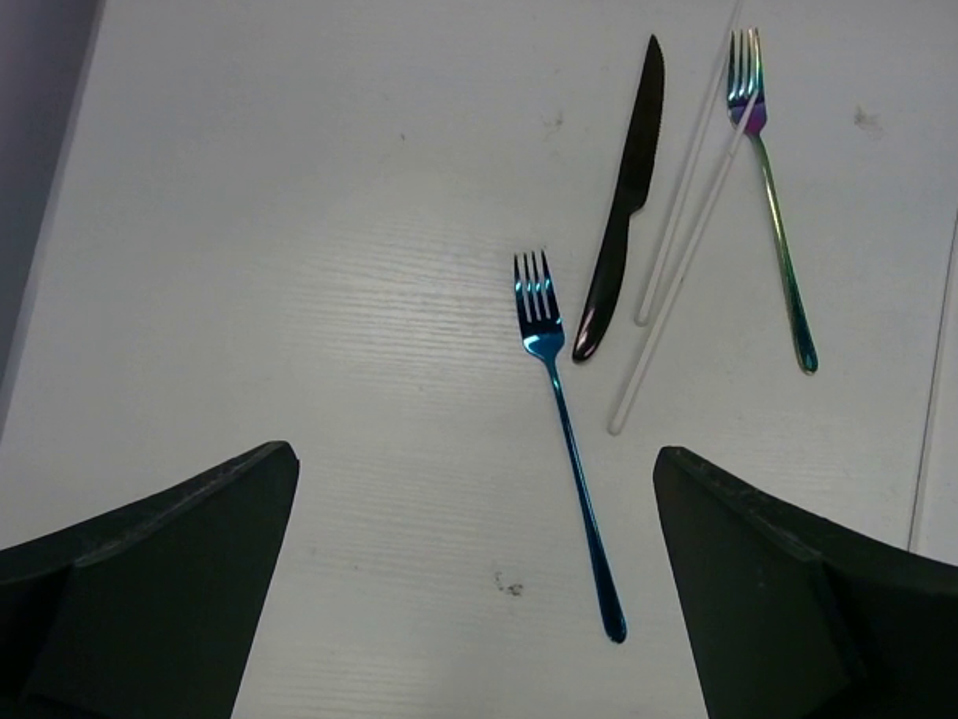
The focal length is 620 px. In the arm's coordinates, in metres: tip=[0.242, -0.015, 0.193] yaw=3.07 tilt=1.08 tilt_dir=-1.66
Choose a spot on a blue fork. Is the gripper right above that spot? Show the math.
Blue fork: pixel (540, 318)
Spot straight below the gripper: (472, 486)
Gap right in the image ≈ 0.036 m
Gap up in the image ≈ 0.093 m
Image right, in the arm's axes = (cos(yaw), sin(yaw)) = (cos(3.07), sin(3.07)) = (-0.997, 0.072)
Image up, in the arm's axes = (-sin(yaw), cos(yaw)) = (-0.072, -0.997)
Move = gap right × image right + gap up × image up = 0.036 × (-0.997, 0.072) + 0.093 × (-0.072, -0.997) = (-0.043, -0.090) m
Goal = tip + move = (0.242, -0.015) + (-0.043, -0.090) = (0.199, -0.105) m
Length of the move = √((-0.043)² + (-0.090)²) = 0.100 m
Lined up (within 0.02 m)? 0.100 ≥ 0.02, so no
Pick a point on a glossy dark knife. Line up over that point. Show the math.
Glossy dark knife: pixel (645, 126)
Spot straight below the gripper: (472, 486)
Gap right in the image ≈ 0.101 m
Gap up in the image ≈ 0.214 m
Image right, in the arm's axes = (cos(yaw), sin(yaw)) = (cos(3.07), sin(3.07)) = (-0.997, 0.072)
Image up, in the arm's axes = (-sin(yaw), cos(yaw)) = (-0.072, -0.997)
Move = gap right × image right + gap up × image up = 0.101 × (-0.997, 0.072) + 0.214 × (-0.072, -0.997) = (-0.116, -0.206) m
Goal = tip + move = (0.242, -0.015) + (-0.116, -0.206) = (0.126, -0.221) m
Length of the move = √((-0.116)² + (-0.206)²) = 0.236 m
Lined up before the move (within 0.02 m)? 0.236 ≥ 0.02, so no
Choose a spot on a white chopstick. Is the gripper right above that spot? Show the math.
White chopstick: pixel (617, 424)
Spot straight below the gripper: (472, 486)
Gap right in the image ≈ 0.079 m
Gap up in the image ≈ 0.034 m
Image right, in the arm's axes = (cos(yaw), sin(yaw)) = (cos(3.07), sin(3.07)) = (-0.997, 0.072)
Image up, in the arm's axes = (-sin(yaw), cos(yaw)) = (-0.072, -0.997)
Move = gap right × image right + gap up × image up = 0.079 × (-0.997, 0.072) + 0.034 × (-0.072, -0.997) = (-0.081, -0.028) m
Goal = tip + move = (0.242, -0.015) + (-0.081, -0.028) = (0.161, -0.043) m
Length of the move = √((-0.081)² + (-0.028)²) = 0.086 m
Lined up (within 0.02 m)? 0.086 ≥ 0.02, so no
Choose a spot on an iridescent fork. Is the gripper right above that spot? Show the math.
Iridescent fork: pixel (746, 85)
Spot straight below the gripper: (472, 486)
Gap right in the image ≈ 0.164 m
Gap up in the image ≈ 0.243 m
Image right, in the arm's axes = (cos(yaw), sin(yaw)) = (cos(3.07), sin(3.07)) = (-0.997, 0.072)
Image up, in the arm's axes = (-sin(yaw), cos(yaw)) = (-0.072, -0.997)
Move = gap right × image right + gap up × image up = 0.164 × (-0.997, 0.072) + 0.243 × (-0.072, -0.997) = (-0.181, -0.230) m
Goal = tip + move = (0.242, -0.015) + (-0.181, -0.230) = (0.061, -0.245) m
Length of the move = √((-0.181)² + (-0.230)²) = 0.293 m
Lined up (within 0.02 m)? 0.293 ≥ 0.02, so no
